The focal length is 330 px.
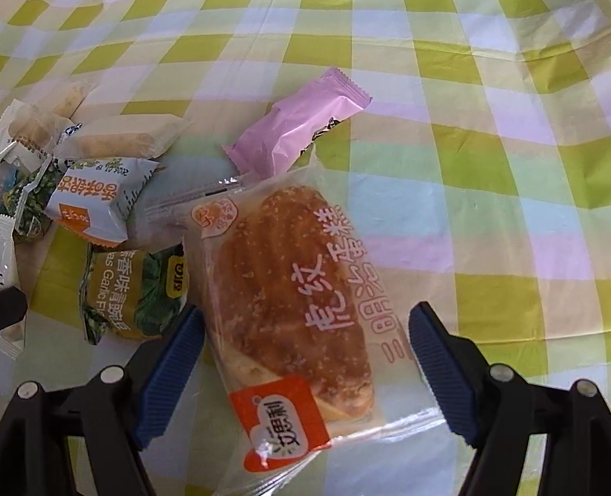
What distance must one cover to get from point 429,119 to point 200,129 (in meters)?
0.155

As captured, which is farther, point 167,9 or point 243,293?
point 167,9

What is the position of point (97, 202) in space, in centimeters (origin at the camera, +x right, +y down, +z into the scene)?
(-9.9, -2.0, 13.2)

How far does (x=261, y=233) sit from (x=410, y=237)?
3.41 inches

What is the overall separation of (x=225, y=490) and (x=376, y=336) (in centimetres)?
9.2

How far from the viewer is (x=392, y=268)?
0.500 feet

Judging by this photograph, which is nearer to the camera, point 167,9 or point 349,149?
point 349,149

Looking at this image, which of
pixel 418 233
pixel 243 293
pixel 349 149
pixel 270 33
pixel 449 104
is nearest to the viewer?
pixel 243 293

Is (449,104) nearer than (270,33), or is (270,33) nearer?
(449,104)

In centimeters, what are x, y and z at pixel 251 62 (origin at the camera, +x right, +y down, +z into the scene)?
(-4.4, -14.8, 22.9)

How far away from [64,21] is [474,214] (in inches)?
21.13

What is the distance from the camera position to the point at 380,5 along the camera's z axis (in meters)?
0.265

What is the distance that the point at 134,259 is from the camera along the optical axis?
127mm

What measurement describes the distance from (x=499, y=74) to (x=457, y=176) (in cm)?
13.9

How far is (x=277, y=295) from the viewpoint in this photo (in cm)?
9.6

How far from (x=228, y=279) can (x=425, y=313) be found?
64 millimetres

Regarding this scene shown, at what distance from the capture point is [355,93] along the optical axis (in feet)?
0.540

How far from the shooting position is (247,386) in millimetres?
82

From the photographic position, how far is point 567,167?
183 mm

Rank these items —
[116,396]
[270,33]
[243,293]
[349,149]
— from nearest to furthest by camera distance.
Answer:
1. [116,396]
2. [243,293]
3. [349,149]
4. [270,33]

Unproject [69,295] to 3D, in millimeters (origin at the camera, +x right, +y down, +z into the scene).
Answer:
(-124, 28, 138)

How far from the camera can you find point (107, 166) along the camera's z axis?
0.143m

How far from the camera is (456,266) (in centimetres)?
15.3
